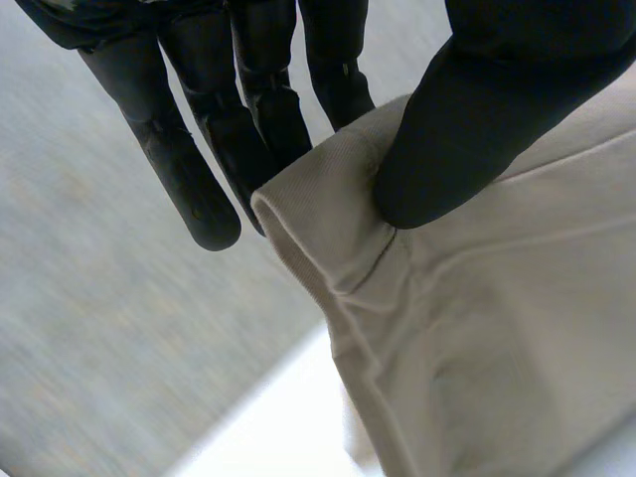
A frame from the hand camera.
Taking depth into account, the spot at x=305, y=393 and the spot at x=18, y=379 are 15.7 inches apart.
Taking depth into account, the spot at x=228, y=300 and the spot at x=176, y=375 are 5.3 inches apart.
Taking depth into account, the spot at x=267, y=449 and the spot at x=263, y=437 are 0.9 inches apart.
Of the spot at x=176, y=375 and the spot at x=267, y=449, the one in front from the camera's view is the spot at x=267, y=449.
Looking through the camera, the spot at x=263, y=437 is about 21.0 inches away.
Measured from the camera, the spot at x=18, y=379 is 21.1 inches away.
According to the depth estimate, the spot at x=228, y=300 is 24.0 inches from the camera.
